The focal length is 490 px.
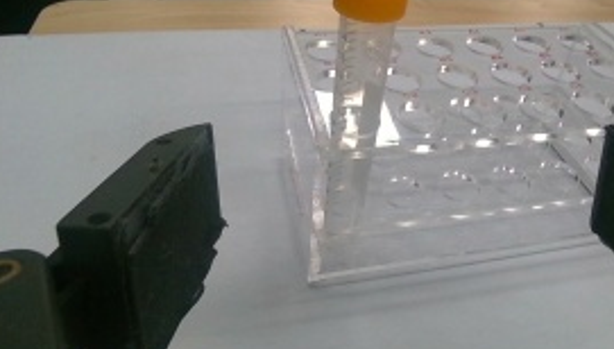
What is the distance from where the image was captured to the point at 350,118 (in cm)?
15.6

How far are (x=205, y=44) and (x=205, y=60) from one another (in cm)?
2.0

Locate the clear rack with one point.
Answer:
[465, 100]

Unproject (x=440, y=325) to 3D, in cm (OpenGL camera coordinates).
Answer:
(5.1, -5.8, -18.8)

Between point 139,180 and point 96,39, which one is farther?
point 96,39

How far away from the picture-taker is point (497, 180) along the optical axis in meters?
0.18

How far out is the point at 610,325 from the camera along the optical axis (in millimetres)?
188

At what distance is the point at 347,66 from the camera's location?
144 mm

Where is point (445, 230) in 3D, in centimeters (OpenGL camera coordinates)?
(5.7, -2.3, -19.9)

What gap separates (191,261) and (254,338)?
107 mm

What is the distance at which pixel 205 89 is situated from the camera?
11.74 inches

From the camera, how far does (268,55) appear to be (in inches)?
12.94

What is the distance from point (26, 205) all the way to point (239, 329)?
114 millimetres

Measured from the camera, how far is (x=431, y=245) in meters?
0.20

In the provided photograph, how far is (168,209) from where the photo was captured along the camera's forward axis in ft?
0.25

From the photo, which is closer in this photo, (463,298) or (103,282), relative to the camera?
(103,282)

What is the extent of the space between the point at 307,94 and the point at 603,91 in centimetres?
12.0

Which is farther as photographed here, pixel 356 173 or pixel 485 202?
pixel 485 202
